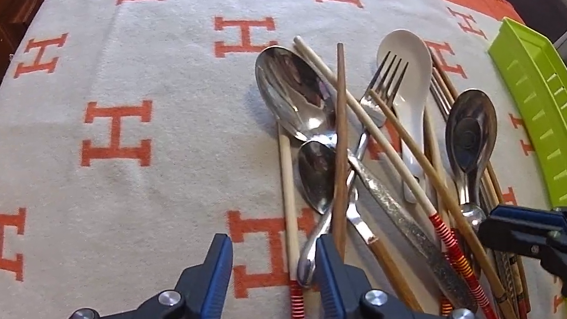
Does the right half of the photo contain more or less of the white ceramic spoon located at 403,46 than the left half?
A: more B: less
A
If the hand sits mid-frame, which side of it, left or right, has less room to spare because of the white ceramic spoon located at 403,46?
A: left B: right
B
